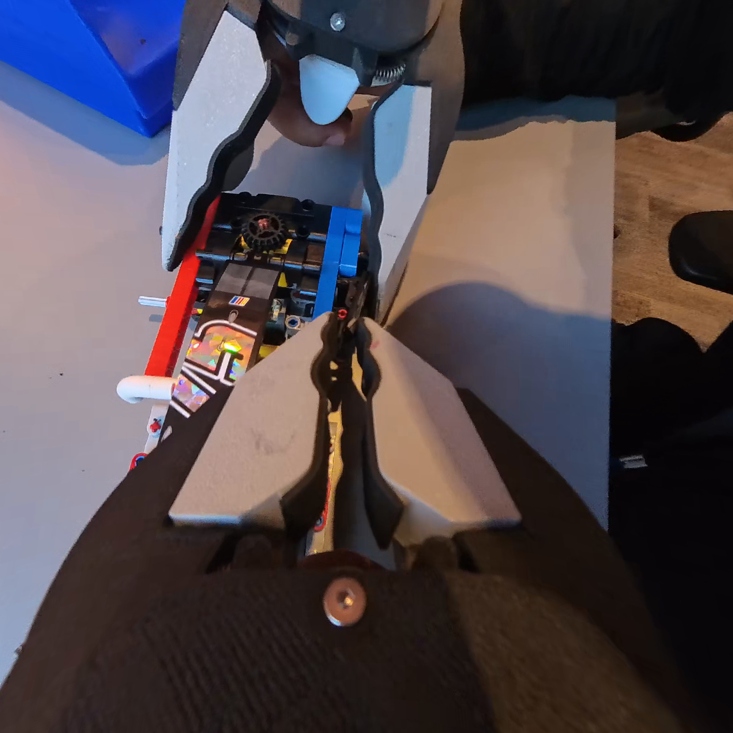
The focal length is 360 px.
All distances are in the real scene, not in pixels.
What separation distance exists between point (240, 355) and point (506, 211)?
0.219 metres

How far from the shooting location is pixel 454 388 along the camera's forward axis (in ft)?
0.317

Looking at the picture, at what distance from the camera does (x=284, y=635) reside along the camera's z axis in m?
0.047

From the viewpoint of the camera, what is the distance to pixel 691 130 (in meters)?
0.678

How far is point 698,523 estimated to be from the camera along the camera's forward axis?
0.708 feet

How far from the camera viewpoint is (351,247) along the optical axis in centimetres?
16.6

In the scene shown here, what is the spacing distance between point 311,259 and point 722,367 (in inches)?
11.31

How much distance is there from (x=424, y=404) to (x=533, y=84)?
30.5 cm

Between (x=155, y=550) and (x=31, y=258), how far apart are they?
23.6 cm

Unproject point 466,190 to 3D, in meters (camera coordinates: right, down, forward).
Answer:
(0.070, -0.127, 0.255)

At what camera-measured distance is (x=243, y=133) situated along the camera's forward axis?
0.141 m

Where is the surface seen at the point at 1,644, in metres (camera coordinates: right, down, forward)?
(-0.150, 0.113, 0.142)

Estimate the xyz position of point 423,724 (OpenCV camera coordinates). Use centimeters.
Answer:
(0.6, 4.0, 4.2)

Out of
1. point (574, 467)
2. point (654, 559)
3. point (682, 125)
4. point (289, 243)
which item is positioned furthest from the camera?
point (682, 125)

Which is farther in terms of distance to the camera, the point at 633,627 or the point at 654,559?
the point at 654,559

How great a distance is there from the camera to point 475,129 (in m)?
0.277

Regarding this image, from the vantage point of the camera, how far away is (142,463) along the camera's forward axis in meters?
0.073

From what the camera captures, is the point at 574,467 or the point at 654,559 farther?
the point at 654,559

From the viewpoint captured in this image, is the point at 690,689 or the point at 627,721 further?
the point at 690,689

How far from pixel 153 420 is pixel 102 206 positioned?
17.0 cm

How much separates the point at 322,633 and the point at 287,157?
0.277 m

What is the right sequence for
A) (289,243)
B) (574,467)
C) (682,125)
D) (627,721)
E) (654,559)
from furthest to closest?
1. (682,125)
2. (654,559)
3. (574,467)
4. (289,243)
5. (627,721)

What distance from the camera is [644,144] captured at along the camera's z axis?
4.437ft
